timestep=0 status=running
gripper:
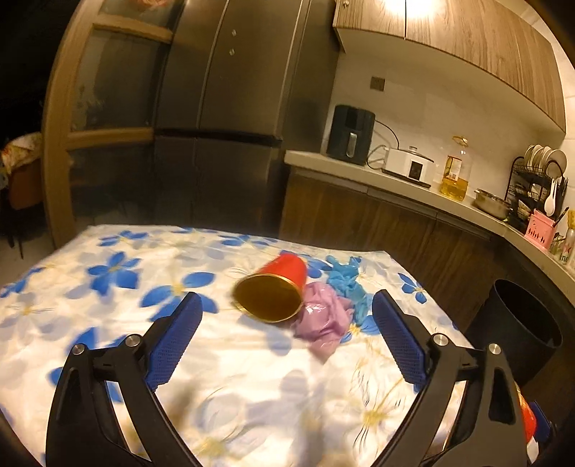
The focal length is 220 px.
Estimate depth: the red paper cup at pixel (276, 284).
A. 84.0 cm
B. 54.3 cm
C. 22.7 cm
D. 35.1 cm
C
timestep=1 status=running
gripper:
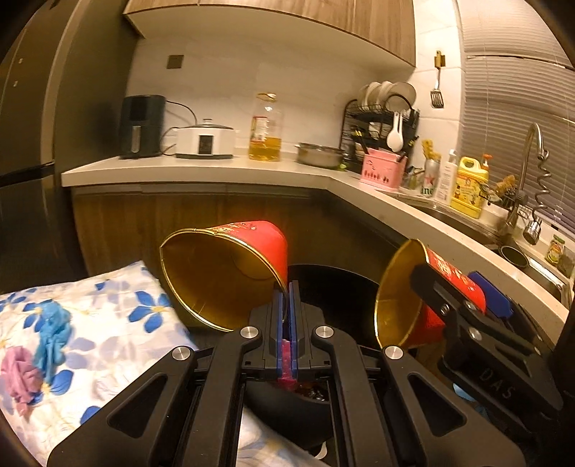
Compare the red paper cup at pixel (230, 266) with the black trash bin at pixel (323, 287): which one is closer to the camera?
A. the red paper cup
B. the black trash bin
A
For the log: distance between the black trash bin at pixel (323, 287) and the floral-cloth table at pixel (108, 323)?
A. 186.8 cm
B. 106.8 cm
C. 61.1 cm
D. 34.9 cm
D
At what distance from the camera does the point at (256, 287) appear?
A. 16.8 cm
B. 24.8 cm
A
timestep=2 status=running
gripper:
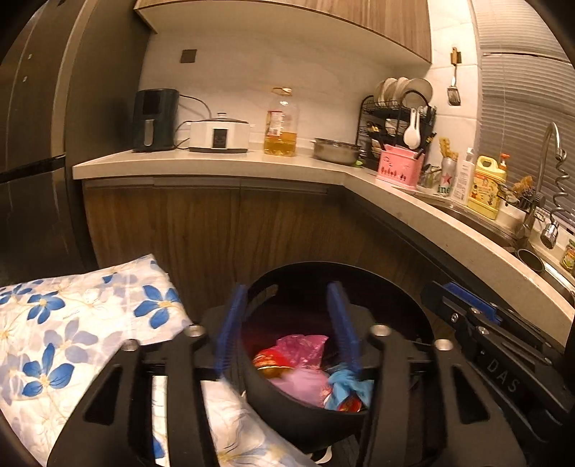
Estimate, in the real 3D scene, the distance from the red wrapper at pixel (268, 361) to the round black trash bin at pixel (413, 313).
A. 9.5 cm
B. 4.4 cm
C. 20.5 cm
C
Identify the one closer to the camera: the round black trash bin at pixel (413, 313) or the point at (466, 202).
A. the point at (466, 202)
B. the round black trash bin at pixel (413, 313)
B
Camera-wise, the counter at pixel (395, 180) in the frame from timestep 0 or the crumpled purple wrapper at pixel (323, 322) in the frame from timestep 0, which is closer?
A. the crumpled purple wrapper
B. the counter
A
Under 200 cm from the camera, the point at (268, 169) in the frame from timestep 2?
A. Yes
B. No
A
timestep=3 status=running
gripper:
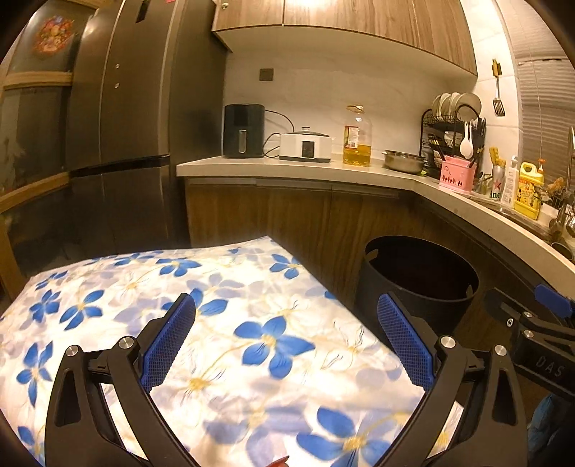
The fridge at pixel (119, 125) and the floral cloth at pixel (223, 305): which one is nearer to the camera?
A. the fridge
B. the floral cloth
B
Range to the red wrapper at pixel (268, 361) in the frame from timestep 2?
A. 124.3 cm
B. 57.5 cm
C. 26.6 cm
C
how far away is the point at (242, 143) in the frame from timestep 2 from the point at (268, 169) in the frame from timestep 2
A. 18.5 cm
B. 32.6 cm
B
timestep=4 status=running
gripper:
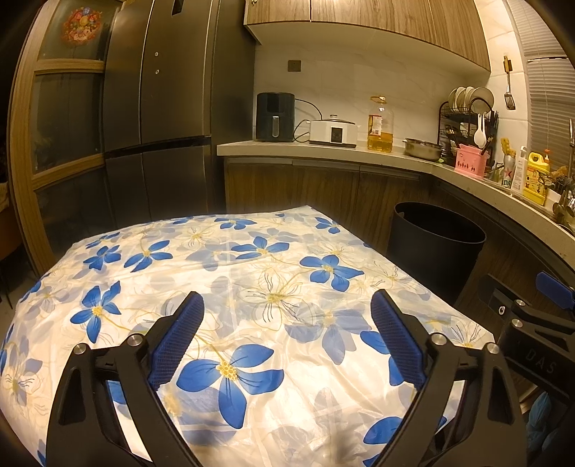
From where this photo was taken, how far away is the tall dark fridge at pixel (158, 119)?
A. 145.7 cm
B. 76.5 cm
B
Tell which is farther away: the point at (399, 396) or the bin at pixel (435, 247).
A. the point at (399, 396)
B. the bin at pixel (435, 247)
B
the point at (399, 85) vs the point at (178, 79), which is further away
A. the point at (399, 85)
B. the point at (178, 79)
A
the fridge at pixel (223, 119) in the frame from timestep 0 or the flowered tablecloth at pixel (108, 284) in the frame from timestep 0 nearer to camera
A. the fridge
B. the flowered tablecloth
B
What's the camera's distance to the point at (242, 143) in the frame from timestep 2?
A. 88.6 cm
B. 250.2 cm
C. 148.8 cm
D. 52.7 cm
A
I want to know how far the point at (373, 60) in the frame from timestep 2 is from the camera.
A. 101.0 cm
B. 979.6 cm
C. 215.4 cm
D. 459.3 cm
A
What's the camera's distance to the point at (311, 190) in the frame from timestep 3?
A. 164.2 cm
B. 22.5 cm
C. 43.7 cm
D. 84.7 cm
D
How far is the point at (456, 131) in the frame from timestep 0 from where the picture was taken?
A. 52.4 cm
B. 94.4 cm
B
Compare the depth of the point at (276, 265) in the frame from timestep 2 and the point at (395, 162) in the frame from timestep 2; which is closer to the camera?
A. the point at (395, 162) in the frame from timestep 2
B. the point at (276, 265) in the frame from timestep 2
A
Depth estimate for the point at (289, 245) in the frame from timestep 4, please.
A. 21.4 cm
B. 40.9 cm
B
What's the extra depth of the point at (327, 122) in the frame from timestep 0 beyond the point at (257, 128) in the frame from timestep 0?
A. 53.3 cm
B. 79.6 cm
A
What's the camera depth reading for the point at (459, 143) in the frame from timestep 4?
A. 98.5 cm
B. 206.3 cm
A
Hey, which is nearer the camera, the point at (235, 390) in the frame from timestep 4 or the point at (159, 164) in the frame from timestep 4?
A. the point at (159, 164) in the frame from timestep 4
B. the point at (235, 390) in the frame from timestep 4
B
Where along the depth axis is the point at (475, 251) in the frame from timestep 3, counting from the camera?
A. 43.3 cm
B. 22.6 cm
A
